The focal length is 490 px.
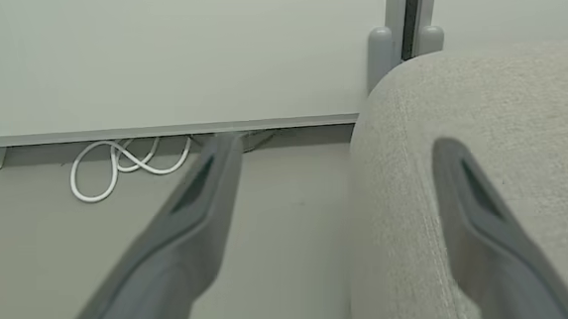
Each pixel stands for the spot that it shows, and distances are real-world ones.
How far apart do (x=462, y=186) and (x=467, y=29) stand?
0.718m

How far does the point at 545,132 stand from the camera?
0.315m

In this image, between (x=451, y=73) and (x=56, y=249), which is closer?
(x=451, y=73)

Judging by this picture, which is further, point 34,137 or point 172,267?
point 34,137

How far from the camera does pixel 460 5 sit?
0.695 meters

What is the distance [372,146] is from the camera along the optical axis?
410mm

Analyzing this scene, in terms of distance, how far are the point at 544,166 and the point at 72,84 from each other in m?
0.705

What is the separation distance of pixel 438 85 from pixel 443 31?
14.79 inches

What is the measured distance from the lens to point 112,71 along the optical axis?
30.14 inches

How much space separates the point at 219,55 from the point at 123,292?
2.309ft

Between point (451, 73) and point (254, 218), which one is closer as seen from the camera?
point (451, 73)

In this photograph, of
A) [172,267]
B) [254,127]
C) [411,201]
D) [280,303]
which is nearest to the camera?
[172,267]

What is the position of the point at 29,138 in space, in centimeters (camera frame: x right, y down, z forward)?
(-42.0, -3.7, 84.6)

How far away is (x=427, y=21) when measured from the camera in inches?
28.07

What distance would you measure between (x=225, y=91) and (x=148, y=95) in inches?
4.79

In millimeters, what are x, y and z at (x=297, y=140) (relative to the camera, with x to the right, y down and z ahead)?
(26, -37, 906)

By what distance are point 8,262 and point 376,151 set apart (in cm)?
60.0

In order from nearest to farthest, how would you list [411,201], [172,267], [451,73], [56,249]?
[172,267] → [411,201] → [451,73] → [56,249]

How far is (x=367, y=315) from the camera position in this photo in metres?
0.356

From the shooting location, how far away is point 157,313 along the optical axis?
73mm

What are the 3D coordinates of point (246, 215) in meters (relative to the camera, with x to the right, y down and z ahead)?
(-0.057, 0.085, 0.767)

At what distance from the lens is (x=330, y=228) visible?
0.738 m

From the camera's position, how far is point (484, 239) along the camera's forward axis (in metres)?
0.076
